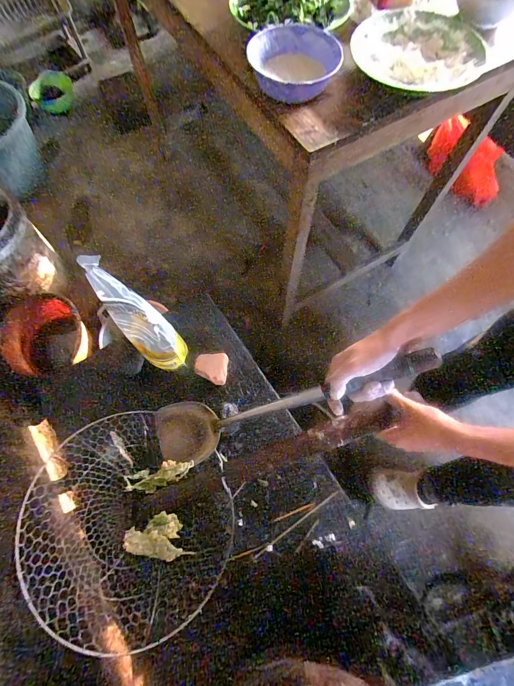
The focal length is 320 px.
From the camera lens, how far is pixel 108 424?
566mm

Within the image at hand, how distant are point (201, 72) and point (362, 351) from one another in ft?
2.14

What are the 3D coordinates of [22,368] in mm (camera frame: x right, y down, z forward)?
(-862, 95, 1183)

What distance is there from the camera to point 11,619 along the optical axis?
0.63 meters

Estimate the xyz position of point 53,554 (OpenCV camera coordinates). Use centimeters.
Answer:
(-28.6, 29.6, 45.1)

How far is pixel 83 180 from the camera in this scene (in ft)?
6.16

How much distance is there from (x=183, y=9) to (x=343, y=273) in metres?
0.86

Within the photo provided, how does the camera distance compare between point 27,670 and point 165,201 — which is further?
point 165,201

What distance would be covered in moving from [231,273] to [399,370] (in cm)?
112.7

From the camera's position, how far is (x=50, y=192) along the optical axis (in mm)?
2008

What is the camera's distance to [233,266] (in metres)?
1.43

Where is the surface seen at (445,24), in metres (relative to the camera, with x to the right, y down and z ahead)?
(0.349, -0.587, 0.594)

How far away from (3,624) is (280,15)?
1249 millimetres

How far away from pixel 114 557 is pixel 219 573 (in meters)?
0.17

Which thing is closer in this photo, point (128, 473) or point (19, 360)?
point (128, 473)

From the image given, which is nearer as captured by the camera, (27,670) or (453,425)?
(453,425)

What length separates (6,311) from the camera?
117.7 cm

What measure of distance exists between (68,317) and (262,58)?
1.10 metres

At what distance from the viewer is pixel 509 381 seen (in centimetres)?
63.6

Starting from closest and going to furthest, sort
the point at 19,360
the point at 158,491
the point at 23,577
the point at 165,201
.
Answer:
the point at 23,577 < the point at 158,491 < the point at 19,360 < the point at 165,201

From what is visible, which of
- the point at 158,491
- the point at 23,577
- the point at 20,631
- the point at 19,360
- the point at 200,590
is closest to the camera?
the point at 23,577

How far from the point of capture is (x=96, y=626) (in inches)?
16.91

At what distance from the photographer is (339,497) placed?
0.57m
